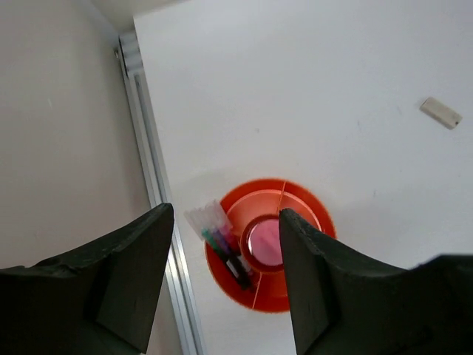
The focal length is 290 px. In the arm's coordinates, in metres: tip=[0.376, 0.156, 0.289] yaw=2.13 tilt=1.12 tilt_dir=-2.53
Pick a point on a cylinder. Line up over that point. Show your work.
Cylinder: pixel (264, 240)
Spot straight below the gripper: (246, 230)
Gap right in the image ≈ 0.018 m
Gap up in the image ≈ -0.010 m
Image right, in the arm's axes = (cos(yaw), sin(yaw)) = (cos(2.13), sin(2.13)) = (-0.531, 0.848)
Image up, in the arm's axes = (-sin(yaw), cos(yaw)) = (-0.848, -0.531)
Move = gap right × image right + gap up × image up = 0.018 × (-0.531, 0.848) + (-0.010) × (-0.848, -0.531) = (-0.001, 0.021) m
Target = tip + move = (0.376, 0.156) + (-0.001, 0.021) = (0.375, 0.177) m
Length of the move = √((-0.001)² + 0.021²) = 0.021 m
Lined up before the move (within 0.02 m)? 0.021 ≥ 0.02, so no
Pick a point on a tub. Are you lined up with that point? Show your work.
Tub: pixel (275, 290)
Spot straight below the gripper: (246, 230)
Gap right in the image ≈ 0.028 m
Gap up in the image ≈ -0.065 m
Image right, in the arm's axes = (cos(yaw), sin(yaw)) = (cos(2.13), sin(2.13)) = (-0.531, 0.848)
Image up, in the arm's axes = (-sin(yaw), cos(yaw)) = (-0.848, -0.531)
Move = gap right × image right + gap up × image up = 0.028 × (-0.531, 0.848) + (-0.065) × (-0.848, -0.531) = (0.040, 0.058) m
Target = tip + move = (0.376, 0.156) + (0.040, 0.058) = (0.416, 0.214) m
Length of the move = √(0.040² + 0.058²) = 0.070 m
Lined up (within 0.02 m)? 0.070 ≥ 0.02, so no
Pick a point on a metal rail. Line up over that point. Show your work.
Metal rail: pixel (155, 192)
Spot straight below the gripper: (246, 230)
Gap right in the image ≈ -0.162 m
Gap up in the image ≈ 0.072 m
Image right, in the arm's axes = (cos(yaw), sin(yaw)) = (cos(2.13), sin(2.13)) = (-0.531, 0.848)
Image up, in the arm's axes = (-sin(yaw), cos(yaw)) = (-0.848, -0.531)
Move = gap right × image right + gap up × image up = -0.162 × (-0.531, 0.848) + 0.072 × (-0.848, -0.531) = (0.025, -0.176) m
Target = tip + move = (0.376, 0.156) + (0.025, -0.176) = (0.401, -0.020) m
Length of the move = √(0.025² + (-0.176)²) = 0.178 m
Lined up before the move (within 0.02 m)? 0.178 ≥ 0.02, so no
